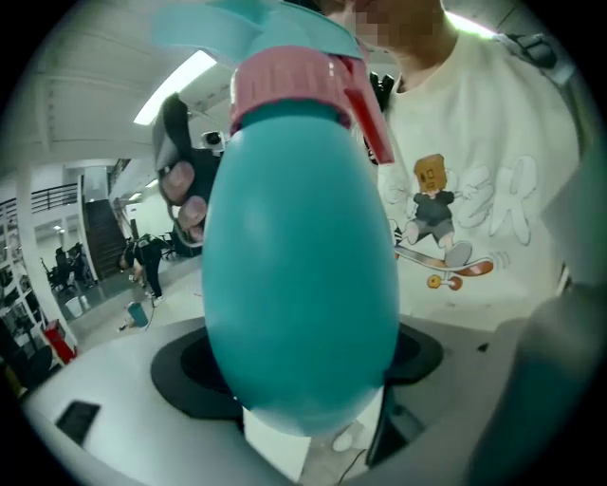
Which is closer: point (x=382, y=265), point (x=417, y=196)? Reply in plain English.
It's point (x=382, y=265).
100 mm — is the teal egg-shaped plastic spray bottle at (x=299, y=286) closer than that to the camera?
Yes
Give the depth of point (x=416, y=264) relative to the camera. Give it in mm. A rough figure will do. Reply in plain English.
Looks like 149 mm.
